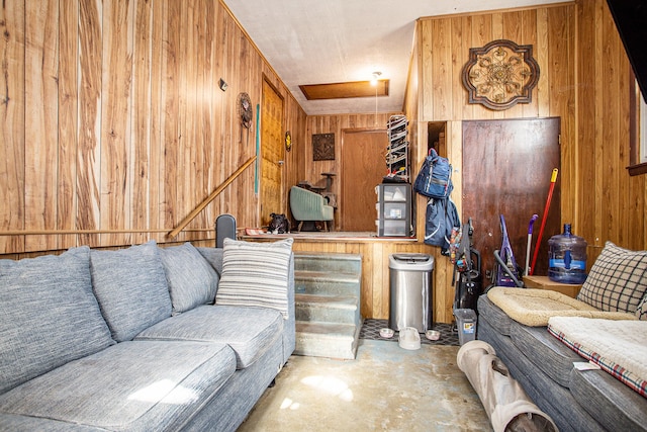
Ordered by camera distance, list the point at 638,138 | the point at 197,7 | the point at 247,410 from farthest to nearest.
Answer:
the point at 197,7 > the point at 638,138 > the point at 247,410

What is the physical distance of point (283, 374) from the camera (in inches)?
86.1

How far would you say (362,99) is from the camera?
6074mm

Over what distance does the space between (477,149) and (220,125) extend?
280 cm

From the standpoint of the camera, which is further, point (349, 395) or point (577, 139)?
point (577, 139)

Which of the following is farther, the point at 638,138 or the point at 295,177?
the point at 295,177

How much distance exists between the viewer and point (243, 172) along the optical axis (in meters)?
3.90

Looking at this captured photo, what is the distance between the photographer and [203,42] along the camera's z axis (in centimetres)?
298

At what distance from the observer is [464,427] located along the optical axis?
5.32 ft

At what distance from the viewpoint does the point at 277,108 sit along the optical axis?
516 cm

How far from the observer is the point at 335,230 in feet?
22.2

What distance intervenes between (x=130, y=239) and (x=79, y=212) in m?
0.41

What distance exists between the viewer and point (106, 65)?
1.93 metres

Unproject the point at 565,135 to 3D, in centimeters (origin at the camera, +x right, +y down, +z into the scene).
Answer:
(256, -86, 330)

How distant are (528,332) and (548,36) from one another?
3328 mm

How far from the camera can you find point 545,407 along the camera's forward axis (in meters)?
1.42

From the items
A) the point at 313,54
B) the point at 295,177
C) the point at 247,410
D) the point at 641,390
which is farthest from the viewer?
the point at 295,177

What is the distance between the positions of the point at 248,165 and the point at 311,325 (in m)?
2.11

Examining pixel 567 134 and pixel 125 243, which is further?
pixel 567 134

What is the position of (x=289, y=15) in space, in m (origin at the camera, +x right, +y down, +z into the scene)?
(-0.38, -2.23, 3.48)

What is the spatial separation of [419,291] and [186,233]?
2253 millimetres

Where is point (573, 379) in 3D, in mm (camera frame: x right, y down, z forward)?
(986, 645, 1229)

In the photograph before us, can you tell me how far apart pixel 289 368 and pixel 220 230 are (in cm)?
133
